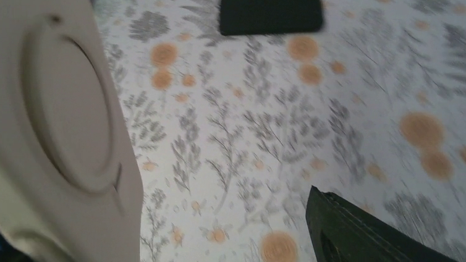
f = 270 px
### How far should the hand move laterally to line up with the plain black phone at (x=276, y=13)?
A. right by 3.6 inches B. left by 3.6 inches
A.

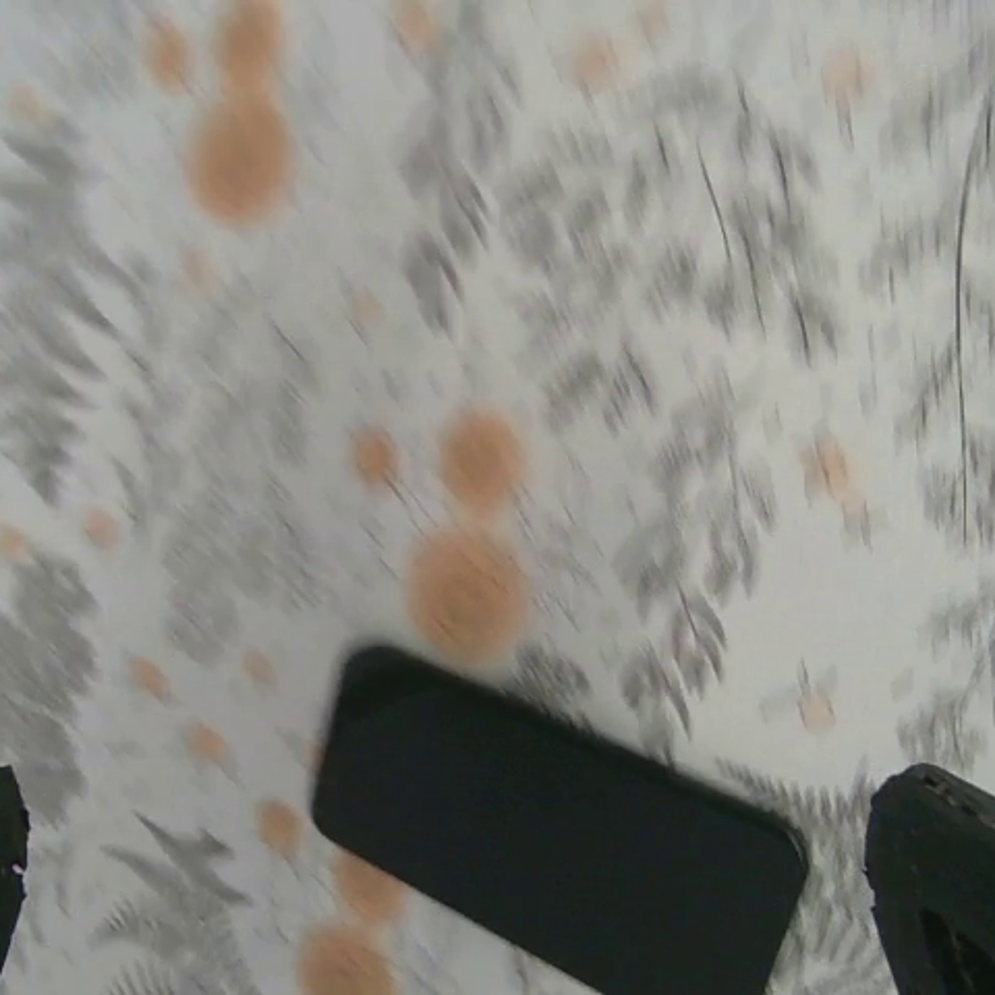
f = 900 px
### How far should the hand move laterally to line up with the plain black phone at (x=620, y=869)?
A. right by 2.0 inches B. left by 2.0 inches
A.

